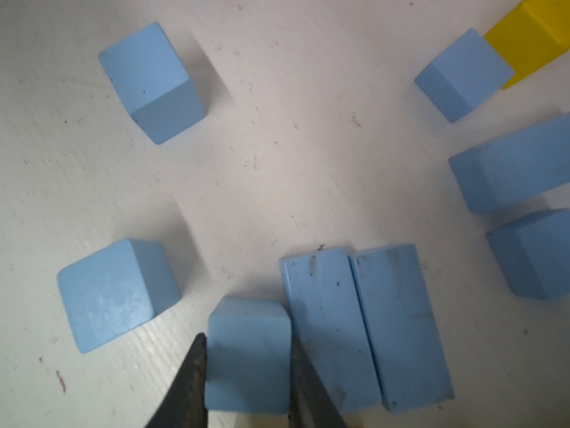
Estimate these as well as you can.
Query: Is your hand currently to the left of the flat blue brick at (x=324, y=326)?
(A) Yes (B) No
Result: A
Query: How should the flat blue brick at (x=324, y=326) be displaced, using the camera's left/right, up/down and forward/back directions, so that it sits where the blue cube at (x=248, y=371) is?
(A) left by 32 millimetres, down by 5 millimetres, back by 21 millimetres (B) right by 32 millimetres, down by 5 millimetres, back by 21 millimetres
Result: A
